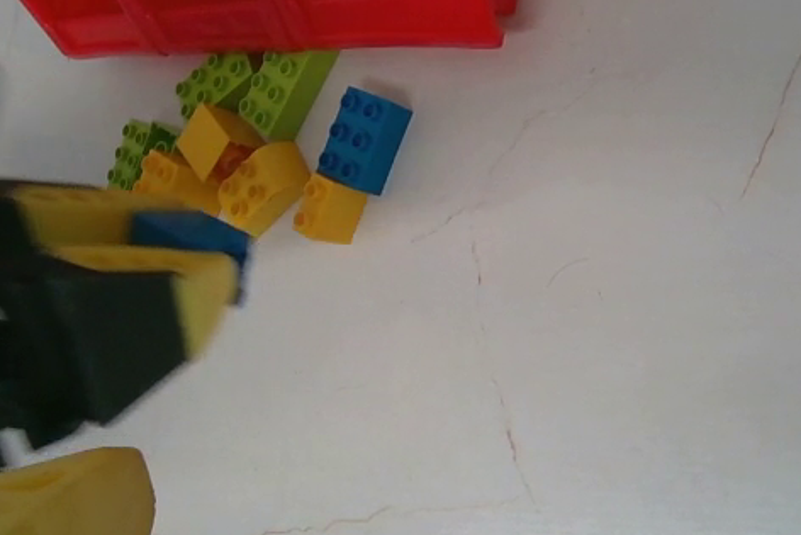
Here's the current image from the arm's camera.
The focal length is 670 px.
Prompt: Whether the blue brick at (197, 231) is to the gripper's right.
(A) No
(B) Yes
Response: A

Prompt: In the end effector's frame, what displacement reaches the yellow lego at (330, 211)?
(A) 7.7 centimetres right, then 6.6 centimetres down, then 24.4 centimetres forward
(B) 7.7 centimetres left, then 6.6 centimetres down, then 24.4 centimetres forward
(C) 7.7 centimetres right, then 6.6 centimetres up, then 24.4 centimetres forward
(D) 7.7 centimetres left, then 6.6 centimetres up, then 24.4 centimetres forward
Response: B

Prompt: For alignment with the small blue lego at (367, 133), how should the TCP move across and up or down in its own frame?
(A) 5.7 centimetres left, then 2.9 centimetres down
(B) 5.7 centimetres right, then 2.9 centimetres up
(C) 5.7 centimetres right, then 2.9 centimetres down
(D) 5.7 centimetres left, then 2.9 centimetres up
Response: A

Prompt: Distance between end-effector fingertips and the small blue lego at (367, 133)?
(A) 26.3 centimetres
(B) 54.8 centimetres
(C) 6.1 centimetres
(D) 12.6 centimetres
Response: A

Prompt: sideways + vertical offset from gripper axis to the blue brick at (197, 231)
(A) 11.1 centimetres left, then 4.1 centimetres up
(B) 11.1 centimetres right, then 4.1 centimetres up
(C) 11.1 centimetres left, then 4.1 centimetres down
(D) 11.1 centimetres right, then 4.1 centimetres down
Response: C

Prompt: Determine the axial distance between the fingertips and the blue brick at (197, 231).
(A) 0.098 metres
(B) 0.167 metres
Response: B

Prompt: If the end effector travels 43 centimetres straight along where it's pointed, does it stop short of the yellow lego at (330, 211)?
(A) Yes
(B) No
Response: B

